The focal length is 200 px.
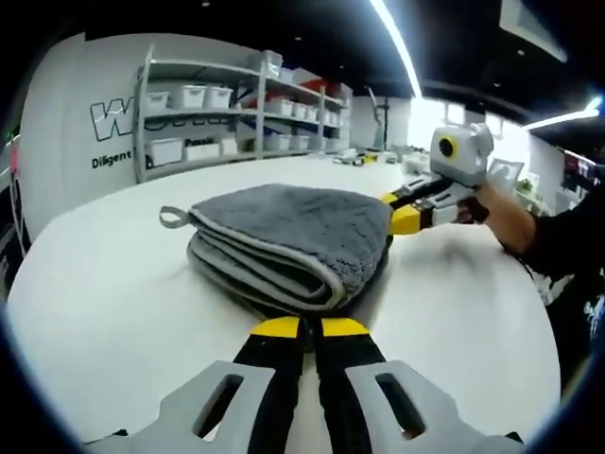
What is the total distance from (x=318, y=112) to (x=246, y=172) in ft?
10.92

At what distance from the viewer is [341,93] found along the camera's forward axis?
13.877 feet

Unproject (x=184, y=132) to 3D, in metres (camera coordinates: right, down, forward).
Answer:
(-1.586, -1.221, 2.063)

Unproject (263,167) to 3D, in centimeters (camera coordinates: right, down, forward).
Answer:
(-19.4, -26.4, 86.5)

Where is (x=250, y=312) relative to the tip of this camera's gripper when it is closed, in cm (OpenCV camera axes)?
(-4.2, 1.9, 2.3)

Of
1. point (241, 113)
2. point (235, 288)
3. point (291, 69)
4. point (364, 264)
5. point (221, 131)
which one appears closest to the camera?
point (364, 264)

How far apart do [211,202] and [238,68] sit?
8.149 ft

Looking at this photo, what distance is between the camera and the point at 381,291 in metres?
0.17

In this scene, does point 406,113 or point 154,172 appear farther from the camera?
point 406,113

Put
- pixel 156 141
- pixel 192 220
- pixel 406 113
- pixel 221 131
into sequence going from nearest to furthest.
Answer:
pixel 192 220 < pixel 156 141 < pixel 221 131 < pixel 406 113

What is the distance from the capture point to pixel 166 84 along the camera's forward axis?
152.6 centimetres

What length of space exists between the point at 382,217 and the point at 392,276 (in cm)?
6.9

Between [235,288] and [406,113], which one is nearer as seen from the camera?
[235,288]

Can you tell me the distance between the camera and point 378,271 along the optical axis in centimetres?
20.5

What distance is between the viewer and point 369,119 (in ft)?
16.25

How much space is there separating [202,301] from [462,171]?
307 millimetres

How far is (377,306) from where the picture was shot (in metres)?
0.16

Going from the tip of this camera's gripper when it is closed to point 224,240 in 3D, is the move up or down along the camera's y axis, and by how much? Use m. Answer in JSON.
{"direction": "up", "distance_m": 0.039}

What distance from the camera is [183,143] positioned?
211.1cm

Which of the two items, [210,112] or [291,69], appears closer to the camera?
[210,112]

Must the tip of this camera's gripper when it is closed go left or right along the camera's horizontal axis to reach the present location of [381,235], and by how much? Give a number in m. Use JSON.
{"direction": "right", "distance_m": 0.063}

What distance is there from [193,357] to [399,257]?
0.24 meters

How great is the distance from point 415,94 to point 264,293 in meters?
6.05

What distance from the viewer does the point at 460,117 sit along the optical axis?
12.136ft

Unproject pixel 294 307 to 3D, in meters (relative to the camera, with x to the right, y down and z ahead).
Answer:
(-0.007, 0.049, 0.115)

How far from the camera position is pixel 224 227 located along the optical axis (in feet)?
0.49

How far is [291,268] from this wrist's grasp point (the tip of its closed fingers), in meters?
0.03
